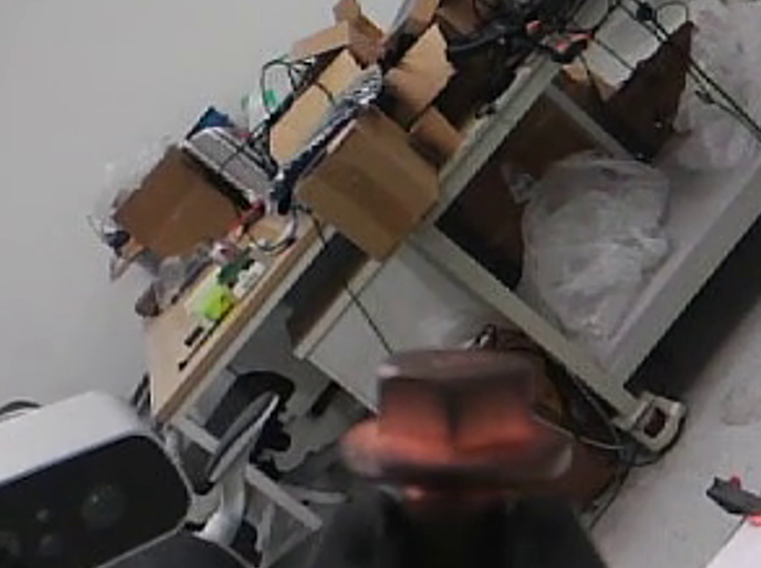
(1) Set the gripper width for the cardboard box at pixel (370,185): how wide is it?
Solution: around 0.7 ft
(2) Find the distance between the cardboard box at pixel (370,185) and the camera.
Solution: around 7.9 ft
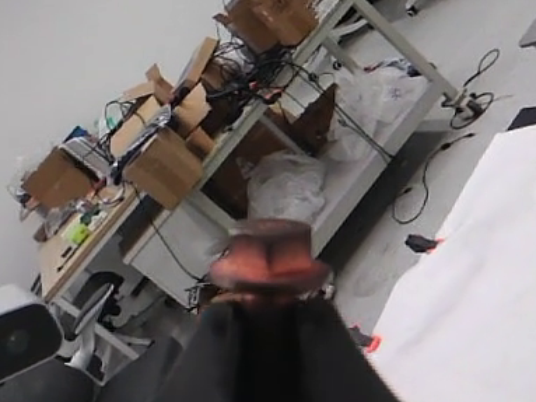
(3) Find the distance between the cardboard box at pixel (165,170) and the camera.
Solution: around 7.9 ft
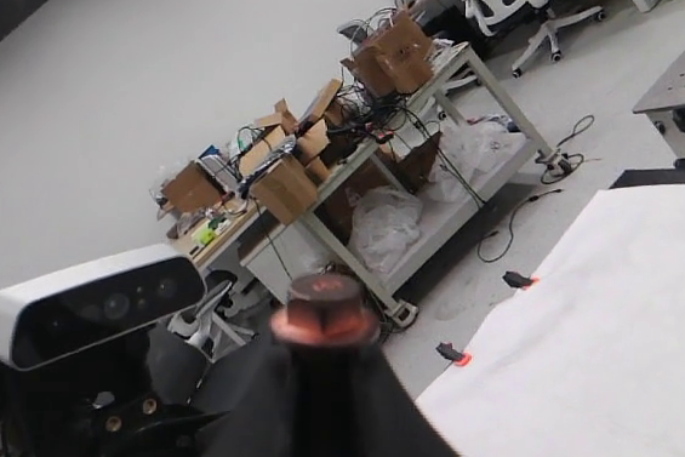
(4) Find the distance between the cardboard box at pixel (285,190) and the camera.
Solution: around 7.9 ft
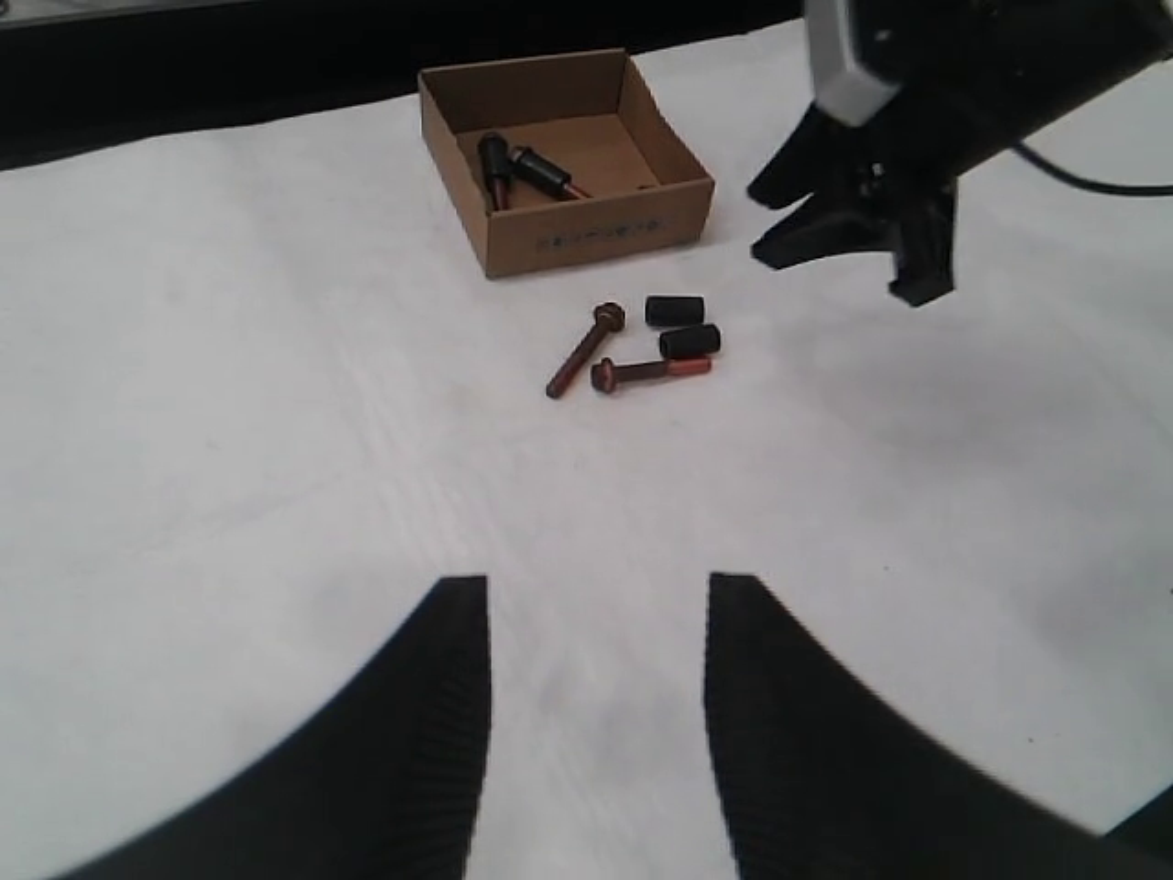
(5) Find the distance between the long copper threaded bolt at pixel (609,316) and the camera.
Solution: around 1.7 ft
